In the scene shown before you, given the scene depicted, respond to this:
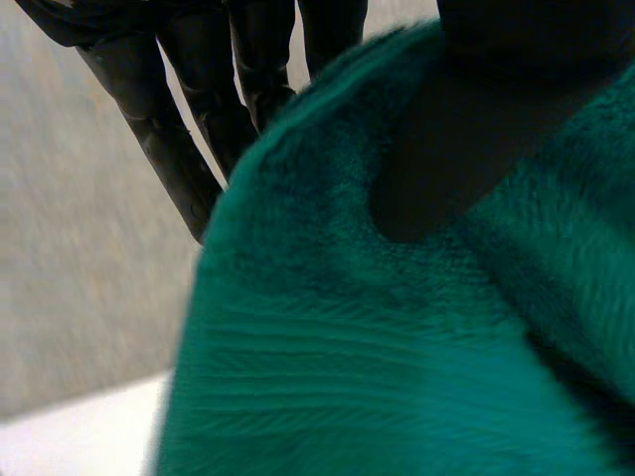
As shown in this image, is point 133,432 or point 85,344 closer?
point 133,432

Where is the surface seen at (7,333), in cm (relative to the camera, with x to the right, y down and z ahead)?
(-41.2, 12.7, 51.4)

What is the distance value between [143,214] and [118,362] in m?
0.217

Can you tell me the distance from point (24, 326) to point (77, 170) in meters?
0.221

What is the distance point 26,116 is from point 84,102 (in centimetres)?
7.2

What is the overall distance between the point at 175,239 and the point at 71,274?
0.144 m

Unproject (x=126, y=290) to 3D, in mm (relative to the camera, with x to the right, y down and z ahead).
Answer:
(-274, 76, 558)

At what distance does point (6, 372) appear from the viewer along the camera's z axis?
0.516 meters

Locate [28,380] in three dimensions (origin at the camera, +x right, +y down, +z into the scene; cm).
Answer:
(-39.2, 19.3, 52.5)

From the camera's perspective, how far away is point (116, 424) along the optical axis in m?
0.454

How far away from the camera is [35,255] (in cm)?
51.9

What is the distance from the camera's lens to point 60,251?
52.8 cm

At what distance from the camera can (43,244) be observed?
521 mm

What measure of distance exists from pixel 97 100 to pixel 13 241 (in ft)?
0.717

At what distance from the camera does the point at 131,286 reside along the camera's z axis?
1.838 ft

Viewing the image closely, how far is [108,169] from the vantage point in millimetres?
542

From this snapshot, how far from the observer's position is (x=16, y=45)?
19.66 inches

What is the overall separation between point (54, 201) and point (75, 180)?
3.8cm

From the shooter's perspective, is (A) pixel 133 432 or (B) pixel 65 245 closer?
(A) pixel 133 432

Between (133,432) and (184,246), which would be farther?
(184,246)

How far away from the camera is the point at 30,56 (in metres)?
0.505
